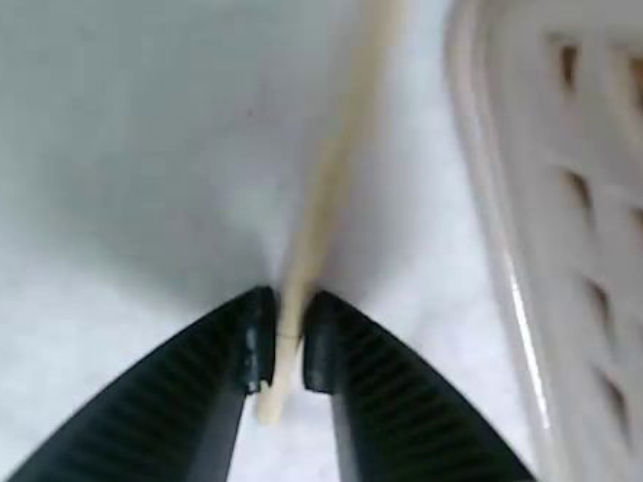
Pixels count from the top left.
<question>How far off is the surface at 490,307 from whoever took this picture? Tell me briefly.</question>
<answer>Seen from the camera, the surface at 490,307 lies at a depth of 0.137 m.</answer>
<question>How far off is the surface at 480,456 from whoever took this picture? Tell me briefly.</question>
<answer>Seen from the camera, the surface at 480,456 lies at a depth of 0.089 m.</answer>
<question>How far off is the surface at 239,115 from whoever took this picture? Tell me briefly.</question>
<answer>Seen from the camera, the surface at 239,115 lies at a depth of 0.112 m.</answer>
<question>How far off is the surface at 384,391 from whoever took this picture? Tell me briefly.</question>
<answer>Seen from the camera, the surface at 384,391 lies at a depth of 0.103 m.</answer>
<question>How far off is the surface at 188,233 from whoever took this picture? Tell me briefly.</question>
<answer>Seen from the camera, the surface at 188,233 lies at a depth of 0.119 m.</answer>
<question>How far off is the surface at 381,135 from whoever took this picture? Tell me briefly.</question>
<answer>Seen from the camera, the surface at 381,135 lies at a depth of 0.118 m.</answer>
